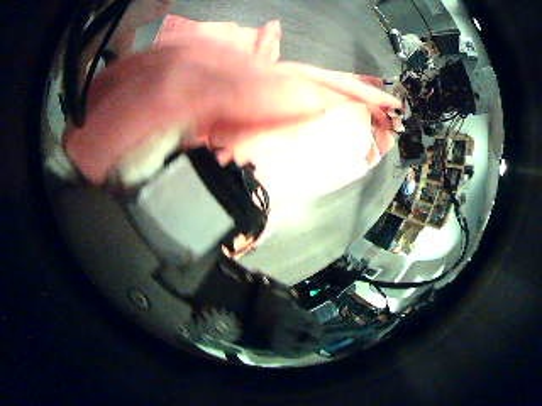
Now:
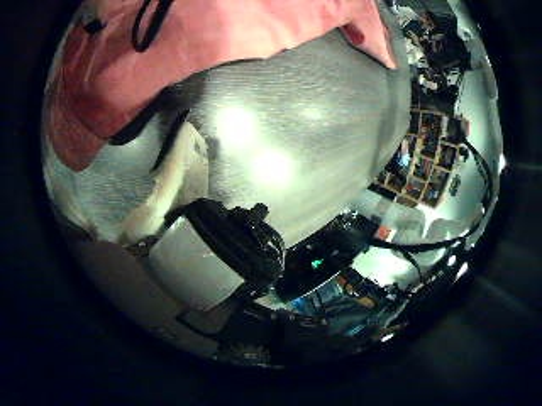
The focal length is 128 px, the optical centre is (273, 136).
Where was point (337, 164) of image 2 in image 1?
[324, 243]
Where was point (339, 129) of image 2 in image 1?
[326, 227]
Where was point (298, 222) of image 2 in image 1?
[296, 273]
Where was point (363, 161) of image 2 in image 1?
[349, 232]
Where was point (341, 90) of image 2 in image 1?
[330, 207]
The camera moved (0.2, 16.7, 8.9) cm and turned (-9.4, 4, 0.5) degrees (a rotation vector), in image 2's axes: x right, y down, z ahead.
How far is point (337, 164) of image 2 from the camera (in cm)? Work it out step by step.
Match in image 1: (324, 243)
Lens distortion: too large to triangulate
Estimated depth ≈ 19.1 cm
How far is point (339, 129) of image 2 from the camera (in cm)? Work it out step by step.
Match in image 1: (326, 227)
Lens distortion: too large to triangulate
Estimated depth ≈ 17.4 cm
